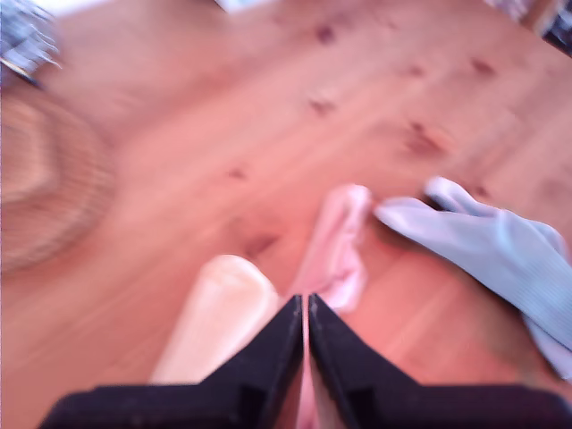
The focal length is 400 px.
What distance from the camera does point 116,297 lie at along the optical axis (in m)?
0.39

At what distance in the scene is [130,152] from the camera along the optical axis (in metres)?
0.50

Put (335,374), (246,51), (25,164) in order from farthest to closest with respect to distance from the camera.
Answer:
(246,51), (25,164), (335,374)

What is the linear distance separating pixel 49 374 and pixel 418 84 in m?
0.59

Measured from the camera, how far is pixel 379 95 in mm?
600

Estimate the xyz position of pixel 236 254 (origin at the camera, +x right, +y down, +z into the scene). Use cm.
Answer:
(-5.8, 3.6, 42.0)

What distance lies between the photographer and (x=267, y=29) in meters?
0.69

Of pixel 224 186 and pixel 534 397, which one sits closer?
pixel 534 397

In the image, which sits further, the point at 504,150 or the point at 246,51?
the point at 246,51

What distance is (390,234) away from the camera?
0.45 metres

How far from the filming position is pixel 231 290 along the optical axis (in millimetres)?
361

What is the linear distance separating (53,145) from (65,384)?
253mm

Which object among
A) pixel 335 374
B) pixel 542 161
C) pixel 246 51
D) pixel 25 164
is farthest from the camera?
pixel 246 51

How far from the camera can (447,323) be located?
38.5 cm

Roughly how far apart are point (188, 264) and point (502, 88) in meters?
0.54

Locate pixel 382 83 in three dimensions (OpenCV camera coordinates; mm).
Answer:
(138, -207, 618)

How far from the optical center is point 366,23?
724 mm

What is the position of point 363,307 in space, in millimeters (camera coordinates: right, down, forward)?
(68, 84, 389)

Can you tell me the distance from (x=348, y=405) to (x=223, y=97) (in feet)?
1.81

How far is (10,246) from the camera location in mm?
375

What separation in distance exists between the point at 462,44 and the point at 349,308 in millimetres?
552

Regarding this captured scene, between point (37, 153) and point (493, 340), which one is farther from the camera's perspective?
point (37, 153)

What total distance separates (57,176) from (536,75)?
70.2 cm
